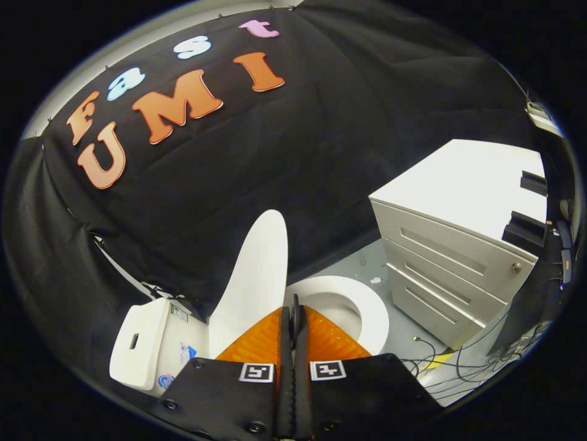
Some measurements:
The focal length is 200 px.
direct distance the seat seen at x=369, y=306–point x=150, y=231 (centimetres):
127
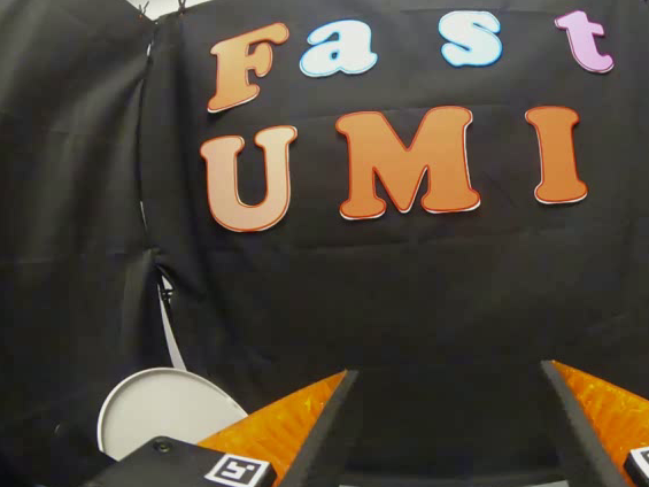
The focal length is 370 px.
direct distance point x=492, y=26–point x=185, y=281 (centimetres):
153
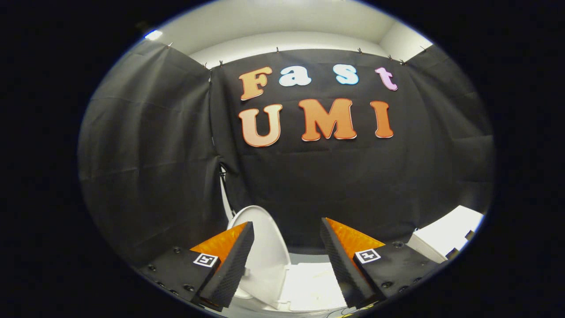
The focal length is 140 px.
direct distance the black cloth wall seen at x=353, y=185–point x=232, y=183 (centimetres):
112
